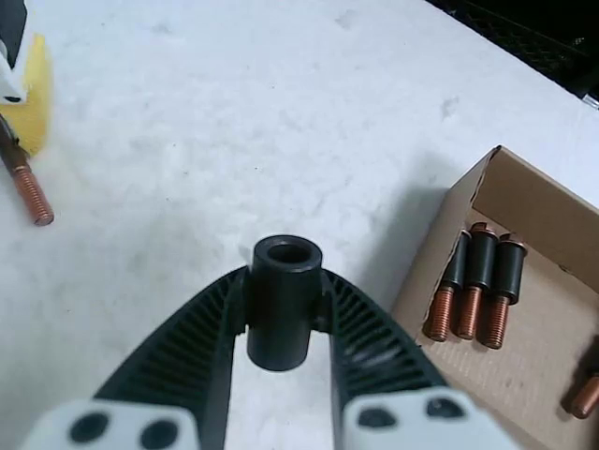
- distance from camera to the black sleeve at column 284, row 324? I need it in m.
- 0.126 m.
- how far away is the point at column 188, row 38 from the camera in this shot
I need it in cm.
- 29.1 cm.
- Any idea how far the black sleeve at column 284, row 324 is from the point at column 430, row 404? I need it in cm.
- 5.5 cm.
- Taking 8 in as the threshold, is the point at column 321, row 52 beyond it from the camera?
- Yes.
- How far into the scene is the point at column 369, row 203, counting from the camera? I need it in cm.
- 26.4 cm.
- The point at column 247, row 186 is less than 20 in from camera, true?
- Yes.
